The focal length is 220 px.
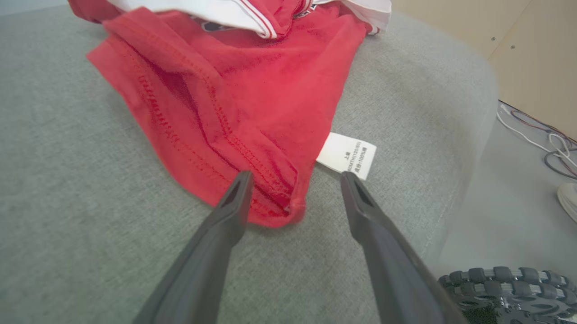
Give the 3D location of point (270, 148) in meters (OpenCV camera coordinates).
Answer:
(-0.009, -0.013, 0.121)

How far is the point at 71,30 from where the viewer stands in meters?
0.171

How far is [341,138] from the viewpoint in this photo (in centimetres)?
13.7

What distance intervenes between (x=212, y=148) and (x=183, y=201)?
3.3cm

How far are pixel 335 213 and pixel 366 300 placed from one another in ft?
0.144

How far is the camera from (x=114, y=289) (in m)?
0.079

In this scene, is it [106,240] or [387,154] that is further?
[387,154]

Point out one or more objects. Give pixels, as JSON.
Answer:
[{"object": "tyre", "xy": [509, 288]}]

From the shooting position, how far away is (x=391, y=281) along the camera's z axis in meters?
0.061

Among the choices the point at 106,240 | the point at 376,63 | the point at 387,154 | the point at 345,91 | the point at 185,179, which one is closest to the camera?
the point at 106,240

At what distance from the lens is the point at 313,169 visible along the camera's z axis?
0.135 meters

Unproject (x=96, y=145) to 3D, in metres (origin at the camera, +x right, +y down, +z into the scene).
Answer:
(-0.102, -0.014, 0.111)

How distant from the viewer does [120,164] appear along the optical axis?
0.108 meters

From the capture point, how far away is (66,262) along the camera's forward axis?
79 millimetres

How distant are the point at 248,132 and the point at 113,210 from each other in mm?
76

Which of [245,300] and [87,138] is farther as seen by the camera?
[87,138]

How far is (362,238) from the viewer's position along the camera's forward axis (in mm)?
82

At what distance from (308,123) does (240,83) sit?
0.191 ft
